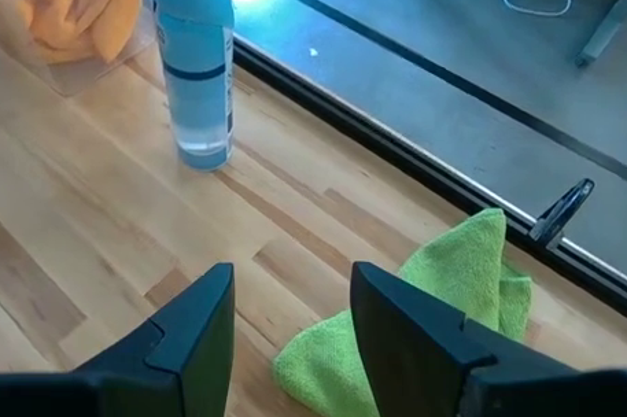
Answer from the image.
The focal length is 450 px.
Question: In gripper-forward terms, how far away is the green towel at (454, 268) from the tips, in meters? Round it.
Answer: 0.24 meters

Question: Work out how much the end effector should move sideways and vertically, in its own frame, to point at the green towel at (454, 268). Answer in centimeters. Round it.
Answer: 16 centimeters to the right and 13 centimeters down

